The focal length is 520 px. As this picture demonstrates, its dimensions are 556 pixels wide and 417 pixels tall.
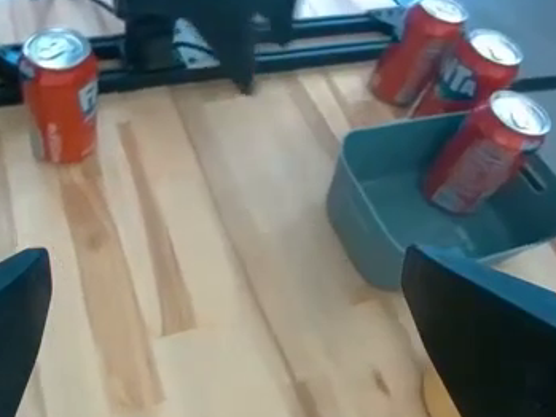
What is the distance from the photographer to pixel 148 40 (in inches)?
20.68

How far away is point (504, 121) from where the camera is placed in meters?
0.481

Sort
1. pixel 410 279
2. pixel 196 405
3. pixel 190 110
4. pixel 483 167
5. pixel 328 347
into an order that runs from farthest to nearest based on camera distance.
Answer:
pixel 190 110 > pixel 483 167 > pixel 328 347 > pixel 196 405 > pixel 410 279

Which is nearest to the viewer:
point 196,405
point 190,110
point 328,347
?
point 196,405

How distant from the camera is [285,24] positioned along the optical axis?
38.0 centimetres

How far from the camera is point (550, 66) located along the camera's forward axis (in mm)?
2491

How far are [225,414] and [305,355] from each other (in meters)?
0.084

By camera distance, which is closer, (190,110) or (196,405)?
(196,405)

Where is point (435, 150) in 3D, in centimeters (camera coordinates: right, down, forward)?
(16.1, -6.2, 57.4)

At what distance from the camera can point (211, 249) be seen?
1.548 feet

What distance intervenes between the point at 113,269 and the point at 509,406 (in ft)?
1.275

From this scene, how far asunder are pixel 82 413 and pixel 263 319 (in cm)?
16.3

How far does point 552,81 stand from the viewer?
243.0 centimetres

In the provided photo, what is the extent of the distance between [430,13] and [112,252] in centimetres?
40.9

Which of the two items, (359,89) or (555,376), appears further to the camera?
(359,89)

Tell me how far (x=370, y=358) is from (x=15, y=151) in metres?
0.376

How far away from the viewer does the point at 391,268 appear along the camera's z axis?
1.499ft

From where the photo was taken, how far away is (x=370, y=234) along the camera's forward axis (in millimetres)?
458

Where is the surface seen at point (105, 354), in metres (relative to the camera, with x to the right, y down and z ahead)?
(-0.134, 0.114, 0.392)

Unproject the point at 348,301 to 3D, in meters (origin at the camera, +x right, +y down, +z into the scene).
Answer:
(0.059, 0.082, 0.481)

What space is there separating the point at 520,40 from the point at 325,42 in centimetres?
221.4

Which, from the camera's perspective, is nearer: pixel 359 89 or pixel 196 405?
pixel 196 405

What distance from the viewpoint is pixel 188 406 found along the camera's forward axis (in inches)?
15.33
